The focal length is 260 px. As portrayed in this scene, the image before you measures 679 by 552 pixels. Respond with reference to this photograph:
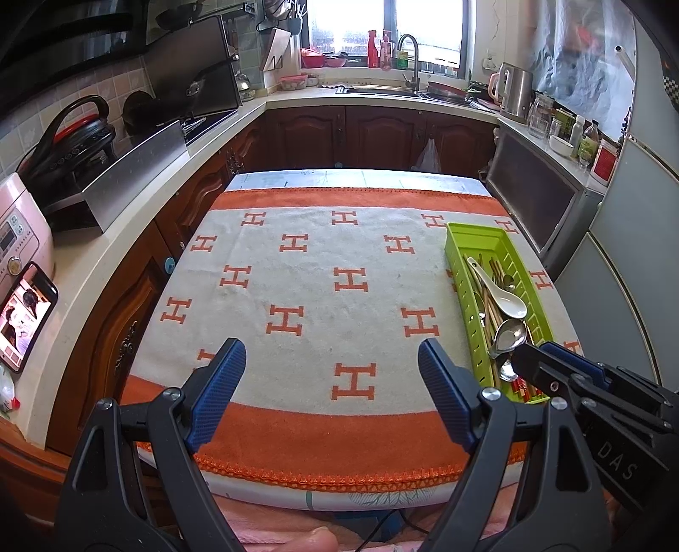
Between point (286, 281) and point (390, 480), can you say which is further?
point (286, 281)

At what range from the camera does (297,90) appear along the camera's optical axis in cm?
115.4

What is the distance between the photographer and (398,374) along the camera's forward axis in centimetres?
27.2

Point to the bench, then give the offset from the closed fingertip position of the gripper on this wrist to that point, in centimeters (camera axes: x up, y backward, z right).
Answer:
(357, 181), offset (23.4, -45.3, 5.6)

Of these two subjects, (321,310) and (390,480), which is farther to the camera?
(321,310)

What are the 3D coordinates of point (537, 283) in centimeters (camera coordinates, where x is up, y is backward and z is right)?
(-3.0, -35.2, 35.6)

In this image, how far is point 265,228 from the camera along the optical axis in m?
0.460

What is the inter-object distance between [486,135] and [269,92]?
108.6 centimetres

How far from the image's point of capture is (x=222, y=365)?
0.093 m

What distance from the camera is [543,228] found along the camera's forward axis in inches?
27.08

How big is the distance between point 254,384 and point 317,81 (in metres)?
1.574

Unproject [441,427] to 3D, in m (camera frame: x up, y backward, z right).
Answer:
(-0.172, -0.223, 0.115)

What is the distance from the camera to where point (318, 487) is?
7.36 inches

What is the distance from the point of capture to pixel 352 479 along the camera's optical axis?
0.191 meters

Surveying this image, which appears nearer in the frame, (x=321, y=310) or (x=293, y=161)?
(x=321, y=310)

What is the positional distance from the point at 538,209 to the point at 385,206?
682 mm

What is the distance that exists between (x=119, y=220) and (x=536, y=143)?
1.229 m

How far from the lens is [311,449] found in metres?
0.215
